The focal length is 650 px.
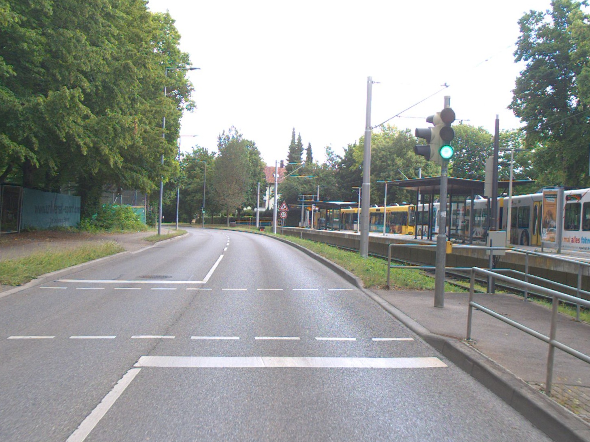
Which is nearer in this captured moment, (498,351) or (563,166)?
(498,351)

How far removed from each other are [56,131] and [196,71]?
73.3 ft

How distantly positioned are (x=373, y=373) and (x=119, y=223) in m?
40.3

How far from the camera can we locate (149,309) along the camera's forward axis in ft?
35.0

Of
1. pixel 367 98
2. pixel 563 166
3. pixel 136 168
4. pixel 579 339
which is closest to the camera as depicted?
pixel 579 339

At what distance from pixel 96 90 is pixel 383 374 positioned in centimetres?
1854

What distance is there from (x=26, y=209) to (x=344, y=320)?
977 inches

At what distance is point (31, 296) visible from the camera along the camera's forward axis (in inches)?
476

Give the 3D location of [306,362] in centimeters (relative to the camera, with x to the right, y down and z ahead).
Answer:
(12, 143, 695)

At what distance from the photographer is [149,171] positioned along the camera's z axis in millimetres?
32858

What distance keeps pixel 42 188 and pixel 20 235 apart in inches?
202

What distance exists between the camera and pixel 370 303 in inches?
459

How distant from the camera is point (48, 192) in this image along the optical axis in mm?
36416

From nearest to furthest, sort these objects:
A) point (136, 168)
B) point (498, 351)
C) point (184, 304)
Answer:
point (498, 351) < point (184, 304) < point (136, 168)

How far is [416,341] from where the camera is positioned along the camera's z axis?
825cm

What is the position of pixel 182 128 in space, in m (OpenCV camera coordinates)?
(-7.75, -6.06, 45.01)

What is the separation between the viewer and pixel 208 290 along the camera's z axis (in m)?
13.3

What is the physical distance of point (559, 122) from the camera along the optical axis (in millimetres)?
40637

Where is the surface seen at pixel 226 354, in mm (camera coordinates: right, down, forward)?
(-755, 1416, 7277)

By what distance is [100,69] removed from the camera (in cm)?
2275

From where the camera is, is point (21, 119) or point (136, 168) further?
point (136, 168)

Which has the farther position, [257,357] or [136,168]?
[136,168]

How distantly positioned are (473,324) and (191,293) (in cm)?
578
